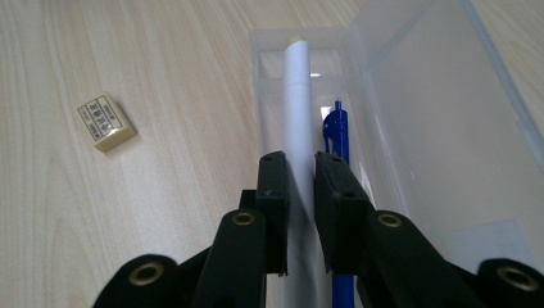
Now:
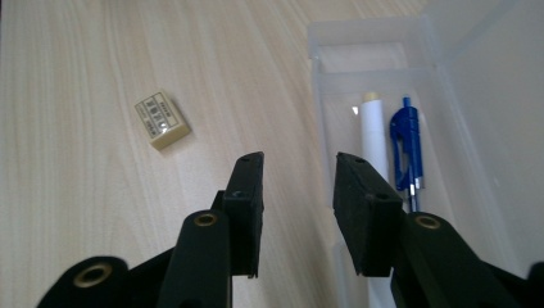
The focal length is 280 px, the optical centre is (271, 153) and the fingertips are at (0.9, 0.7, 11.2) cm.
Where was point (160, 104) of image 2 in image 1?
[103, 107]
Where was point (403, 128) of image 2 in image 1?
[334, 129]
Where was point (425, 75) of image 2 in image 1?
[355, 81]
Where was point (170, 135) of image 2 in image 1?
[114, 137]
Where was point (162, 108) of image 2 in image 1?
[106, 111]
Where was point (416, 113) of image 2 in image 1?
[345, 115]
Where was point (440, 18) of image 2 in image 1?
[366, 30]
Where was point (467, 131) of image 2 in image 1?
[387, 132]
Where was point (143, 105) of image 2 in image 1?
[86, 108]
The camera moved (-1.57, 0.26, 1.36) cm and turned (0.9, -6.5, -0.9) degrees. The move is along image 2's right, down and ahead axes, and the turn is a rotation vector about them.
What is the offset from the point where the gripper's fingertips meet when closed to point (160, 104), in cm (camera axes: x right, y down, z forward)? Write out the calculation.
Match in image 1: (103, 107)
Lens distortion: small
Without the rotation = (103, 107) rotated by (-0.9, 6.5, 0.9) degrees = (145, 112)
Shift in x = 145 − 160 = -15 px
Pixels from centre = 145 − 271 = -126 px
Depth = (focal length × move right − pixels from centre × move ahead) ÷ shift = (280 × (-1.57) − (-126) × 1.36) ÷ (-15) = (-439.6 − (-171.36)) ÷ (-15) = -268.24 ÷ (-15) = 17.9 cm
Right of the camera = (x − centre x) × depth ÷ focal length = (160 − 271) × 17.9 ÷ 280 = -7.1 cm
Down from the camera = (y − centre y) × depth ÷ focal length = (104 − 153) × 17.9 ÷ 280 = -3.1 cm
Offset = (right, down, depth) − fingertips = (-7.1, -3.1, 17.9) − (0.9, 0.7, 11.2) = (-8.0, -3.8, 6.7) cm
Between the fingers? no
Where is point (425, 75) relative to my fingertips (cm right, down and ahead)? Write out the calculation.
Match in image 1: (355, 81)
Lens distortion: small
Without the rotation = (355, 81) rotated by (-0.9, 6.5, 0.9) degrees = (392, 84)
Shift in x = 392 − 425 = -33 px
Pixels from centre = 392 − 271 = 121 px
Depth = (focal length × move right − pixels from centre × move ahead) ÷ shift = (280 × (-1.57) − 121 × 1.36) ÷ (-33) = (-439.6 − 164.56) ÷ (-33) = -604.16 ÷ (-33) = 18.3 cm
Right of the camera = (x − centre x) × depth ÷ focal length = (425 − 271) × 18.3 ÷ 280 = 10.1 cm
Down from the camera = (y − centre y) × depth ÷ focal length = (75 − 153) × 18.3 ÷ 280 = -5.1 cm
Offset = (right, down, depth) − fingertips = (10.1, -5.1, 18.3) − (0.9, 0.7, 11.2) = (9.2, -5.8, 7.1) cm
Between the fingers? no
